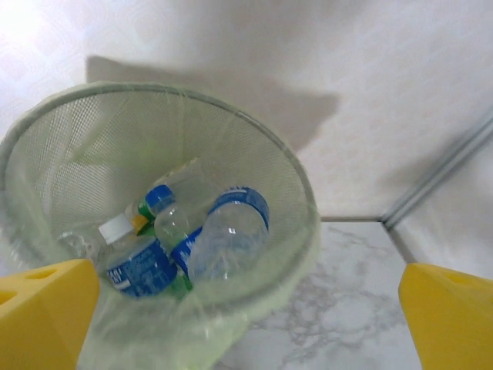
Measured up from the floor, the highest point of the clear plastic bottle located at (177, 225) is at 20 centimeters.
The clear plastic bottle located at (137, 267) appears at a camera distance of 30 centimeters.
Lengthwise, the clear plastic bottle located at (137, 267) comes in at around 9 centimeters.
